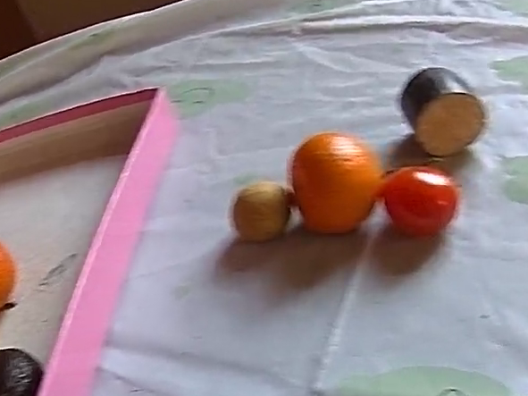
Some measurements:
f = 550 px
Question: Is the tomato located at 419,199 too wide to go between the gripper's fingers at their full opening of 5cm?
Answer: No.

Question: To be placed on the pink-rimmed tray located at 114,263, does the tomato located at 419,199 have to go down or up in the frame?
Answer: Down.

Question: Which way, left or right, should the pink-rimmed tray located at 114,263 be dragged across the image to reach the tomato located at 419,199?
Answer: Right.

